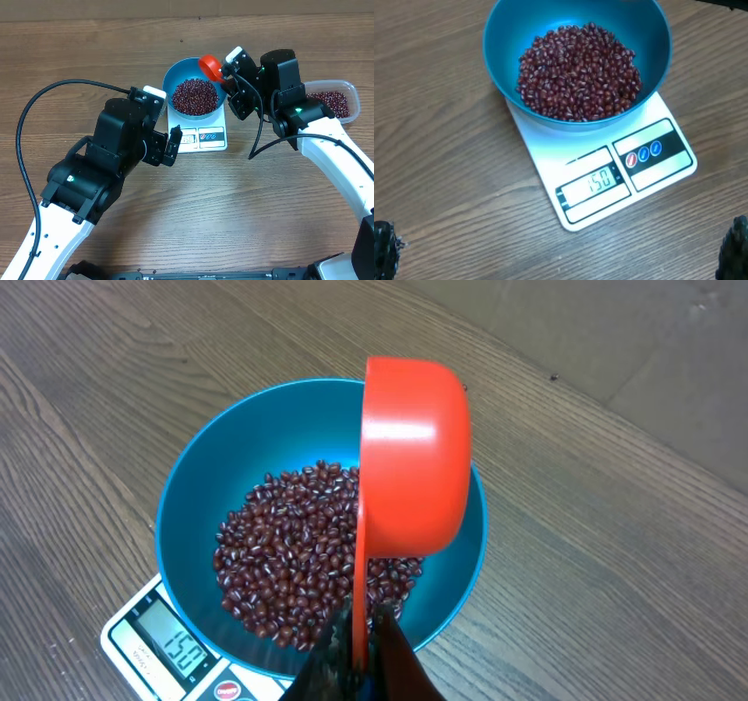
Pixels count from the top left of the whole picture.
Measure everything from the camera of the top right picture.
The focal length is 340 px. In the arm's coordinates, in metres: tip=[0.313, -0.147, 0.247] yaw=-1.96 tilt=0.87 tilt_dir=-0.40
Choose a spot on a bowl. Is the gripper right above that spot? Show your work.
Bowl: pixel (501, 31)
Spot straight below the gripper: (561, 263)
Gap right in the image ≈ -0.059 m
Gap up in the image ≈ 0.205 m
Image right, in the arm's axes = (cos(yaw), sin(yaw)) = (cos(-1.96), sin(-1.96)) = (-0.379, -0.925)
Image up, in the arm's axes = (-sin(yaw), cos(yaw)) = (0.925, -0.379)
Move = gap right × image right + gap up × image up = -0.059 × (-0.379, -0.925) + 0.205 × (0.925, -0.379) = (0.212, -0.023) m
Goal = tip + move = (0.313, -0.147) + (0.212, -0.023) = (0.525, -0.170) m
Distance to move = √(0.212² + (-0.023)²) = 0.213 m
Lined up (within 0.02 m)? 0.213 ≥ 0.02, so no
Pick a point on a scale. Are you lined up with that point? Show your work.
Scale: pixel (648, 158)
Spot straight below the gripper: (561, 263)
Gap right in the image ≈ 0.088 m
Gap up in the image ≈ 0.100 m
Image right, in the arm's axes = (cos(yaw), sin(yaw)) = (cos(-1.96), sin(-1.96)) = (-0.379, -0.925)
Image up, in the arm's axes = (-sin(yaw), cos(yaw)) = (0.925, -0.379)
Move = gap right × image right + gap up × image up = 0.088 × (-0.379, -0.925) + 0.100 × (0.925, -0.379) = (0.059, -0.119) m
Goal = tip + move = (0.313, -0.147) + (0.059, -0.119) = (0.372, -0.266) m
Distance to move = √(0.059² + (-0.119)²) = 0.133 m
Lined up (within 0.02 m)? 0.133 ≥ 0.02, so no
